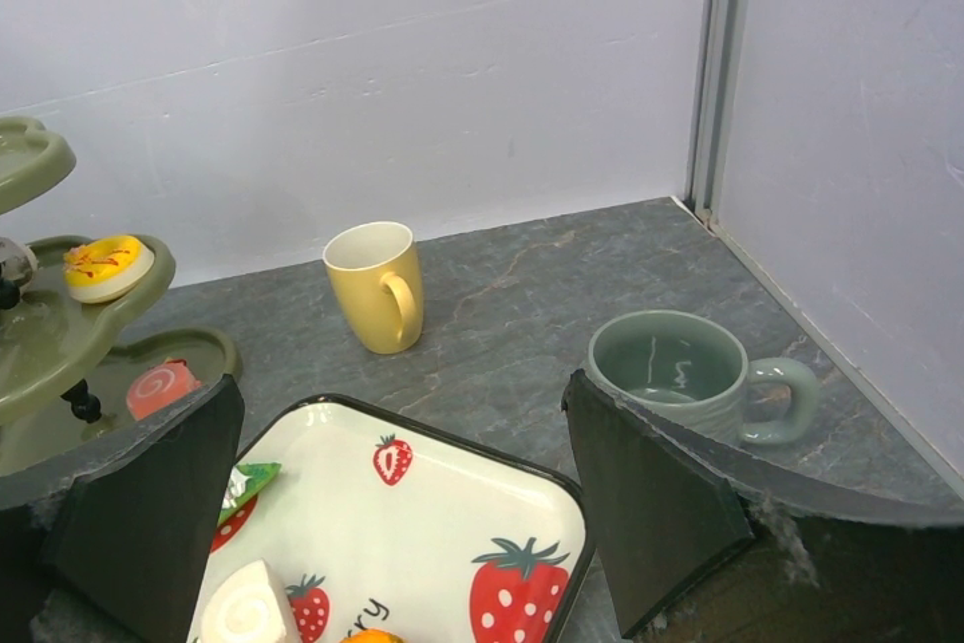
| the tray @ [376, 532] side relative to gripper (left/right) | Left. |
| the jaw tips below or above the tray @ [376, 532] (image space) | Above. |
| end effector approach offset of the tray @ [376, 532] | 55 mm. |
